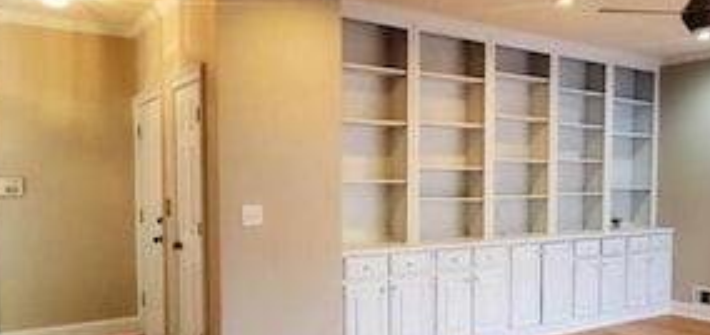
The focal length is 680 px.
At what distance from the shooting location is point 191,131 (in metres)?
4.55

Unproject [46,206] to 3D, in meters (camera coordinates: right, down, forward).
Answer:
(-2.37, 0.32, 5.66)

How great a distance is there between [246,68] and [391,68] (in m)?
1.39

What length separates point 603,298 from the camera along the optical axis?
592 centimetres

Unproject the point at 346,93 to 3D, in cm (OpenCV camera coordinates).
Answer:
(-4, -55, 523)

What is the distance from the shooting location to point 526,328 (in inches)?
215

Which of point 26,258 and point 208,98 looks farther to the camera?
point 26,258

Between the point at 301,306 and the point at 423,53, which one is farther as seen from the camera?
the point at 423,53

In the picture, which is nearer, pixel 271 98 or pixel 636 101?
pixel 271 98

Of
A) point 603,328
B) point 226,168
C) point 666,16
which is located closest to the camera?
point 226,168

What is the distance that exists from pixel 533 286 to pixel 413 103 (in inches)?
72.7

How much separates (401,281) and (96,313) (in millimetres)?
2646

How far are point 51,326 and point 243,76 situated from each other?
289 centimetres

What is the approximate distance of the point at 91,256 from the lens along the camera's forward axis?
581 centimetres

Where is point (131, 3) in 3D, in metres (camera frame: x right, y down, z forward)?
(-1.53, -1.13, 5.13)

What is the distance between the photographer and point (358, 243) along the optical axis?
5.14 m

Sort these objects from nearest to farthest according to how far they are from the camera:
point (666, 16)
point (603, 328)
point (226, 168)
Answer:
point (226, 168), point (666, 16), point (603, 328)

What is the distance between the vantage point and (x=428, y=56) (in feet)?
18.1

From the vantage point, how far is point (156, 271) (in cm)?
547

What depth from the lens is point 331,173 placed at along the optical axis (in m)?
4.47

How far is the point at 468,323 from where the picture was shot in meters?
5.14

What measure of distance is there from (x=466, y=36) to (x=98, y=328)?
382 cm

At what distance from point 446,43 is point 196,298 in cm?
279
